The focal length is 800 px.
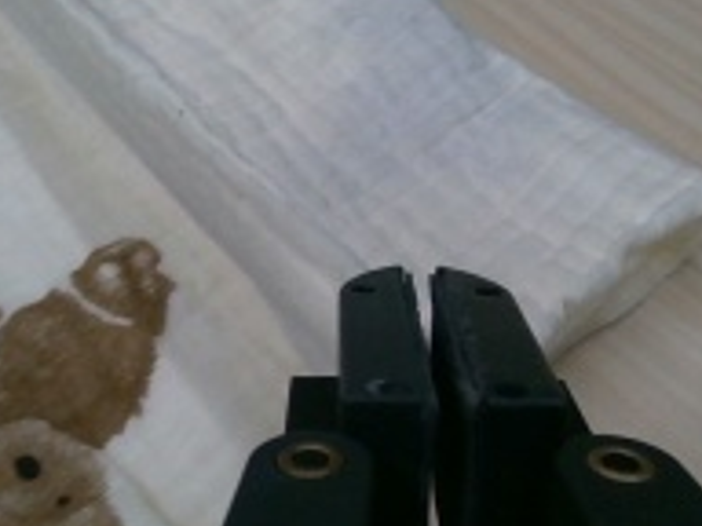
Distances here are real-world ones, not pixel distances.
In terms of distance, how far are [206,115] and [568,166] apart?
84mm

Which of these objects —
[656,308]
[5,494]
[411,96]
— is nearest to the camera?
[5,494]

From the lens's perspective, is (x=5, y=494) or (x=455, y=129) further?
(x=455, y=129)

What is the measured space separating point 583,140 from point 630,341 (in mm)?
48

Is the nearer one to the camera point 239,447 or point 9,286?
point 239,447

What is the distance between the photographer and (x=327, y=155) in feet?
0.593

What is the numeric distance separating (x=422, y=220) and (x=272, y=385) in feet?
0.157

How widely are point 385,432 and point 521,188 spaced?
111 mm

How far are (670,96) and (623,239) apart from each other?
56 millimetres

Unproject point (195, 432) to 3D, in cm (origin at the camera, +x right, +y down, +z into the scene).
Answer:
(-3.0, 3.3, 15.3)

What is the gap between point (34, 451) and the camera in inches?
5.95

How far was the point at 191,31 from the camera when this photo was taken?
0.203m

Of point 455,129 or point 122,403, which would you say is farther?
point 455,129

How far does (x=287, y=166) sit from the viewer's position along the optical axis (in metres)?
0.178

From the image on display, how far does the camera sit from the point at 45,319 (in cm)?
16.7

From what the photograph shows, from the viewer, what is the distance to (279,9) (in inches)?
8.19

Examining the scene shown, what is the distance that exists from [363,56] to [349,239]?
2.16 inches

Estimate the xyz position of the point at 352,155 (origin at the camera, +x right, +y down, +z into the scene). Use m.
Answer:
(0.000, -0.024, 0.181)

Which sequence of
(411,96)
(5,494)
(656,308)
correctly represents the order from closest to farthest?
(5,494) → (656,308) → (411,96)

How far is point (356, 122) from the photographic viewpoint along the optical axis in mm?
187

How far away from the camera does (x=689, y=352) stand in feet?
0.531

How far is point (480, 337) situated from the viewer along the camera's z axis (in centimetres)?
8.6

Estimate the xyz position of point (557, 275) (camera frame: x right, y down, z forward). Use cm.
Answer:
(4.2, 0.3, 16.2)
